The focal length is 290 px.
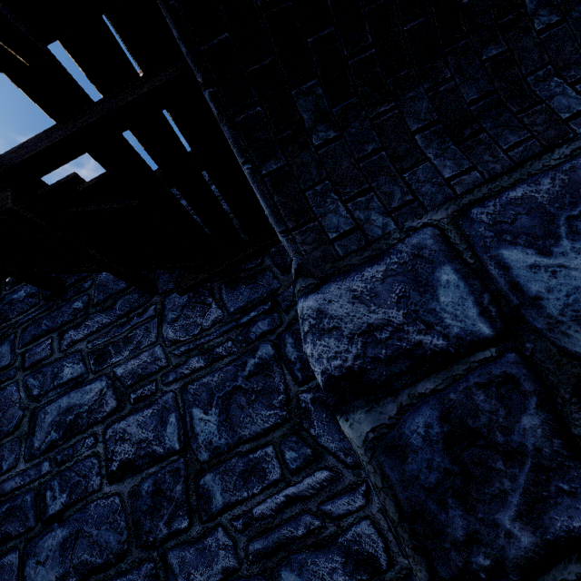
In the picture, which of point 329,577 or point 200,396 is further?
point 200,396

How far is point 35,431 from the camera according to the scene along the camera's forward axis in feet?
10.9

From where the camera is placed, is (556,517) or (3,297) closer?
(556,517)

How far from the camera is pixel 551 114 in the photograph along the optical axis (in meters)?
1.53

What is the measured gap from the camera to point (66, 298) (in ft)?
13.0

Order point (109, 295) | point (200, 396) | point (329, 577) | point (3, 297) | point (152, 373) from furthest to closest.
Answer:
point (3, 297), point (109, 295), point (152, 373), point (200, 396), point (329, 577)

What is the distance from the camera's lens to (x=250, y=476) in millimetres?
2678

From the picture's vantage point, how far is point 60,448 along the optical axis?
3.18m

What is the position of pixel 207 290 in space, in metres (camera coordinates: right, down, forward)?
(-1.01, -0.01, 3.53)

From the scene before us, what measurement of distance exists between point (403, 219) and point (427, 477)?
3.78 ft

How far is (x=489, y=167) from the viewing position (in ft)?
4.94

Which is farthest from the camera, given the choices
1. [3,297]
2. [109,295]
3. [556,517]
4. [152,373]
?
[3,297]

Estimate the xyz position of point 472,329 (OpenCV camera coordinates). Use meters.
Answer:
(0.78, 0.17, 1.25)

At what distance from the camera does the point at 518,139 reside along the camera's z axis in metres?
1.52

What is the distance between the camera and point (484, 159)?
1.52m

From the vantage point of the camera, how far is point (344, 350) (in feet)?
4.39

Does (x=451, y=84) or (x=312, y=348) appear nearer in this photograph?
(x=312, y=348)

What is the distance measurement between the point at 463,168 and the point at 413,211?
355mm

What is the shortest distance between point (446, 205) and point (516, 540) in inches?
54.1

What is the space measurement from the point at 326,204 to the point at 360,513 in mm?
2476

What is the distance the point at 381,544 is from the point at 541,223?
8.34 ft

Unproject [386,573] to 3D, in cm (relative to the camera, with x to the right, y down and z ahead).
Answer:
(73, 217, 223)

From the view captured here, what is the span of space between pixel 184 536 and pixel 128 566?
0.58 m
